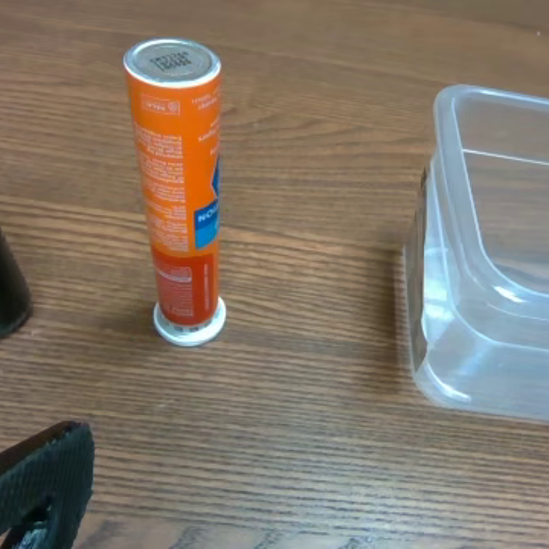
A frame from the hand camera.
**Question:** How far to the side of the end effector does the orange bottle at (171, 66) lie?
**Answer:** Left by 4.4 cm.

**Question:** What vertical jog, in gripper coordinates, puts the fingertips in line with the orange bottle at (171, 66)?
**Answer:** Up by 6.4 cm.

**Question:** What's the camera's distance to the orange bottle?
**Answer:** 14.1 cm.

